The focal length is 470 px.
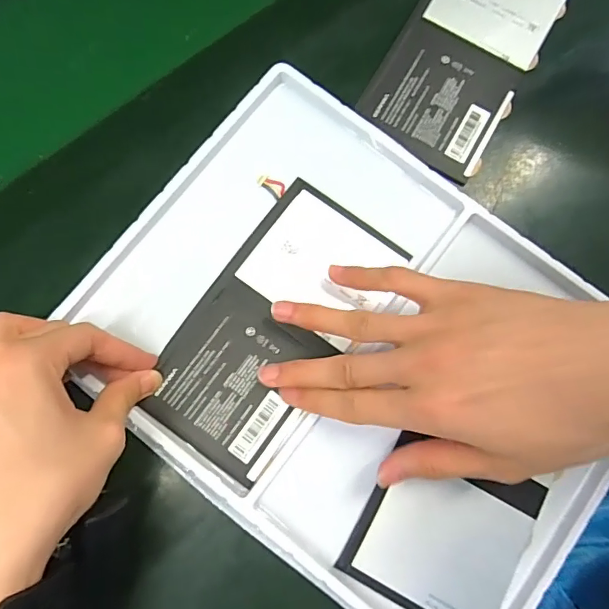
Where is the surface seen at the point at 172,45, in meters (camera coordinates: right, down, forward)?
(-0.094, -0.184, 0.335)

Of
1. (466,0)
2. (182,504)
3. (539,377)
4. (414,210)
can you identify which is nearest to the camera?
(539,377)

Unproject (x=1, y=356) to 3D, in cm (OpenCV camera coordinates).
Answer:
(-13.0, 2.2, 20.1)

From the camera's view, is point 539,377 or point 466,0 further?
point 466,0

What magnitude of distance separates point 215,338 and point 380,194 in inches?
5.59

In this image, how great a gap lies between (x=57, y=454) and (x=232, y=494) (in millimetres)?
106

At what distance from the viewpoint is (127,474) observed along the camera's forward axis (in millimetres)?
275

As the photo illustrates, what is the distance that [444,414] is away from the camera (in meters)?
0.219

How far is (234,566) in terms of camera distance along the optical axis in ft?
0.892

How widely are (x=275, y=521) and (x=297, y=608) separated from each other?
50mm

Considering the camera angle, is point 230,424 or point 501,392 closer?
point 501,392

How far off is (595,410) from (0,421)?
0.807 feet

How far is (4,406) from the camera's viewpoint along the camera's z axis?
19.4 centimetres

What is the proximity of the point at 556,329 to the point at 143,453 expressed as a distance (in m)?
0.232

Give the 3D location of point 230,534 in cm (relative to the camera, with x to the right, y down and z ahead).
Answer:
(-4.3, 13.4, 27.7)

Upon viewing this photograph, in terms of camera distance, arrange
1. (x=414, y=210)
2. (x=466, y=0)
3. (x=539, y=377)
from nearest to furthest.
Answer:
(x=539, y=377)
(x=414, y=210)
(x=466, y=0)

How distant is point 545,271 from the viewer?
0.979 ft

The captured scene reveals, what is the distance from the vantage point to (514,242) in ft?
0.986

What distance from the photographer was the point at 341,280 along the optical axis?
27.5 cm

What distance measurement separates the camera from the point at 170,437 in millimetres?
273

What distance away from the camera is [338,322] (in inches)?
10.08

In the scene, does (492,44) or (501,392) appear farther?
(492,44)

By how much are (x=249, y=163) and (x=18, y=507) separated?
223 mm
